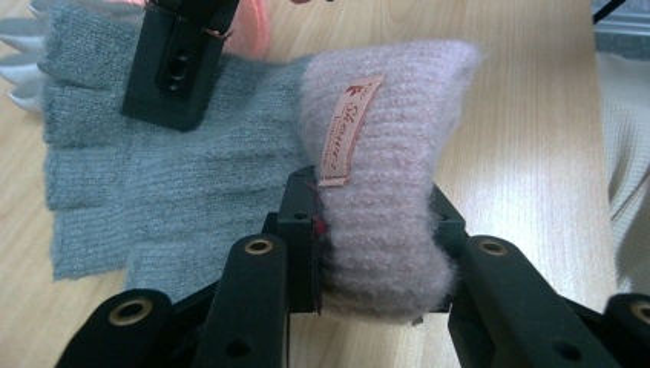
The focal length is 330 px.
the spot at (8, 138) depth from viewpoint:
0.25 m
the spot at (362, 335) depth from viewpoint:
0.16 m
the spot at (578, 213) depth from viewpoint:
0.16 m
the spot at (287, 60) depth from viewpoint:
0.24 m
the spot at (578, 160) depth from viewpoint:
0.18 m
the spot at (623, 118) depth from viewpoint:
0.20 m
